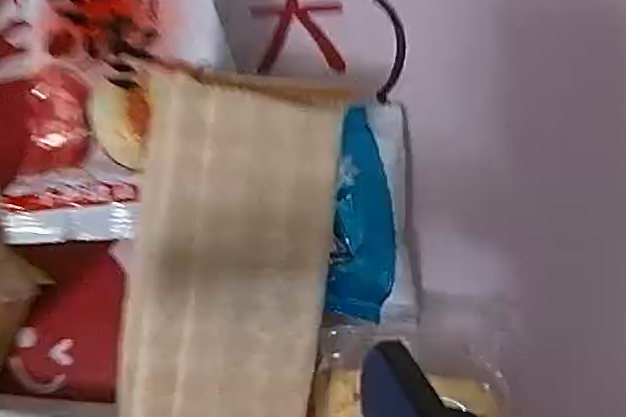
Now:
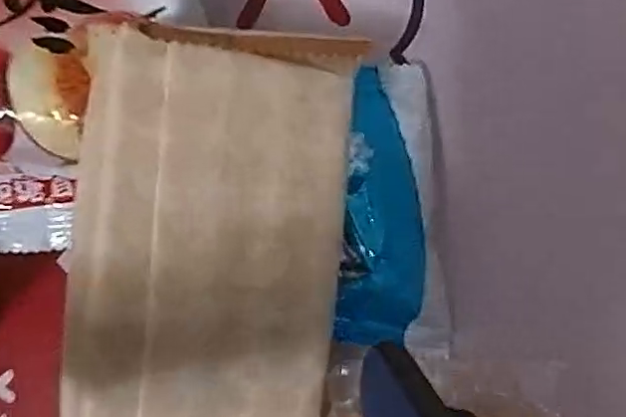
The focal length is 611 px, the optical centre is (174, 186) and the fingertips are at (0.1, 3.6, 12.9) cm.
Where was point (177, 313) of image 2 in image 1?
[211, 284]
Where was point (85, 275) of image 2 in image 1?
[145, 256]
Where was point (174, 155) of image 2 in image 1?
[213, 170]
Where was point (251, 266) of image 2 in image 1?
[265, 251]
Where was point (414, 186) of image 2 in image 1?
[388, 198]
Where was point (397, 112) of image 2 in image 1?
[378, 142]
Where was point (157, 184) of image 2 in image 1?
[200, 191]
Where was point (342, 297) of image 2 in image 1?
[332, 277]
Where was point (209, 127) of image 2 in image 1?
[239, 150]
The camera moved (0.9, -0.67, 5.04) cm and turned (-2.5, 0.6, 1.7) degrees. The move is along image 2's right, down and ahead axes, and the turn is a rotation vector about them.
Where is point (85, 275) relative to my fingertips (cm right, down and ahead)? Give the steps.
Same point in image 1: (145, 256)
Lens distortion: small
Without the rotation = (145, 256) rotated by (2.5, -0.6, -1.7) degrees = (140, 230)
Parallax in x = 140 − 85 = 55 px
Pixels from centre = 140 − 174 = -34 px
Depth = (focal length × move right − pixels from centre × move ahead) / parallax = (611 × 0.9 − (-34) × 5.04) / 55 = (549.9 − (-171.36)) / 55 = 721.26 / 55 = 13.1 cm
Right of the camera = (x − centre x) × depth / focal length = (85 − 174) × 13.1 / 611 = -1.9 cm
Down from the camera = (y − centre y) × depth / focal length = (275 − 186) × 13.1 / 611 = 1.9 cm
From the fingertips = (right, down, depth) − fingertips = (-1.9, 1.9, 13.1) − (0.1, 3.6, 12.9) = (-2.0, -1.7, 0.2) cm
Between the fingers? maybe
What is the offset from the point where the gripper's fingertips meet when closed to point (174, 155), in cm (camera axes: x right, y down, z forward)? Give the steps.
Same point in image 1: (213, 170)
Lens distortion: small
Without the rotation = (213, 170) rotated by (2.5, -0.6, -1.7) degrees = (206, 142)
Parallax in x = 206 − 174 = 32 px
Pixels from centre = 206 − 174 = 32 px
Depth = (focal length × move right − pixels from centre × move ahead) / parallax = (611 × 0.9 − 32 × 5.04) / 32 = (549.9 − 161.28) / 32 = 388.62 / 32 = 12.1 cm
Right of the camera = (x − centre x) × depth / focal length = (174 − 174) × 12.1 / 611 = 0.0 cm
Down from the camera = (y − centre y) × depth / focal length = (155 − 186) × 12.1 / 611 = -0.6 cm
From the fingertips = (right, down, depth) − fingertips = (0.0, -0.6, 12.1) − (0.1, 3.6, 12.9) = (-0.1, -4.2, -0.8) cm
Between the fingers? no
